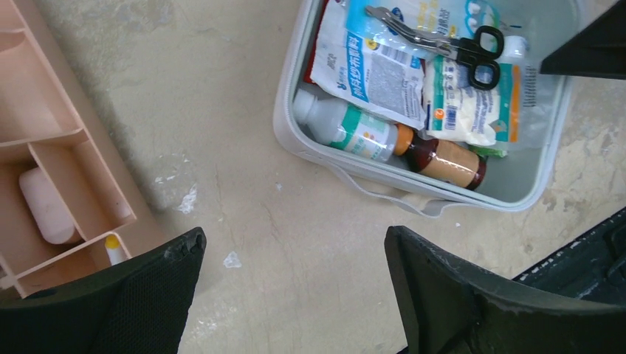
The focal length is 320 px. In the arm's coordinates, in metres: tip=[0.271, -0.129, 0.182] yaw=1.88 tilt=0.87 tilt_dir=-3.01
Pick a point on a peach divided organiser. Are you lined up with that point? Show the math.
Peach divided organiser: at (55, 140)
Spot straight below the gripper: (272, 208)
Error right in the image ≈ -0.163 m
Error up in the image ≈ 0.054 m
Image right, in the arm's axes = (cos(yaw), sin(yaw)) = (cos(1.88), sin(1.88)) = (-0.304, 0.953)
Image up, in the arm's axes = (-sin(yaw), cos(yaw)) = (-0.953, -0.304)
Move = error right × image right + error up × image up = -0.163 × (-0.304, 0.953) + 0.054 × (-0.953, -0.304) = (-0.002, -0.172) m
Goal = tip + move = (0.271, -0.129) + (-0.002, -0.172) = (0.269, -0.301) m
Distance to move = √((-0.002)² + (-0.172)²) = 0.172 m
Lined up (within 0.02 m)? 0.172 ≥ 0.02, so no
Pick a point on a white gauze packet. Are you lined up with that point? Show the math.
White gauze packet: at (364, 71)
Spot straight below the gripper: (272, 208)
Error right in the image ≈ 0.076 m
Error up in the image ≈ 0.126 m
Image right, in the arm's axes = (cos(yaw), sin(yaw)) = (cos(1.88), sin(1.88)) = (-0.304, 0.953)
Image up, in the arm's axes = (-sin(yaw), cos(yaw)) = (-0.953, -0.304)
Move = error right × image right + error up × image up = 0.076 × (-0.304, 0.953) + 0.126 × (-0.953, -0.304) = (-0.143, 0.034) m
Goal = tip + move = (0.271, -0.129) + (-0.143, 0.034) = (0.128, -0.095) m
Distance to move = √((-0.143)² + 0.034²) = 0.147 m
Lined up (within 0.02 m)? 0.147 ≥ 0.02, so no
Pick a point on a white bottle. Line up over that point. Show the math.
White bottle: at (346, 129)
Spot straight below the gripper: (272, 208)
Error right in the image ≈ 0.058 m
Error up in the image ≈ 0.072 m
Image right, in the arm's axes = (cos(yaw), sin(yaw)) = (cos(1.88), sin(1.88)) = (-0.304, 0.953)
Image up, in the arm's axes = (-sin(yaw), cos(yaw)) = (-0.953, -0.304)
Move = error right × image right + error up × image up = 0.058 × (-0.304, 0.953) + 0.072 × (-0.953, -0.304) = (-0.086, 0.033) m
Goal = tip + move = (0.271, -0.129) + (-0.086, 0.033) = (0.185, -0.096) m
Distance to move = √((-0.086)² + 0.033²) = 0.092 m
Lined up already (within 0.02 m)? 0.092 ≥ 0.02, so no
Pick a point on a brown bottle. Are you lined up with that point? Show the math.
Brown bottle: at (440, 160)
Spot straight below the gripper: (272, 208)
Error right in the image ≈ 0.153 m
Error up in the image ≈ 0.049 m
Image right, in the arm's axes = (cos(yaw), sin(yaw)) = (cos(1.88), sin(1.88)) = (-0.304, 0.953)
Image up, in the arm's axes = (-sin(yaw), cos(yaw)) = (-0.953, -0.304)
Move = error right × image right + error up × image up = 0.153 × (-0.304, 0.953) + 0.049 × (-0.953, -0.304) = (-0.093, 0.131) m
Goal = tip + move = (0.271, -0.129) + (-0.093, 0.131) = (0.178, 0.002) m
Distance to move = √((-0.093)² + 0.131²) = 0.161 m
Lined up (within 0.02 m)? 0.161 ≥ 0.02, so no
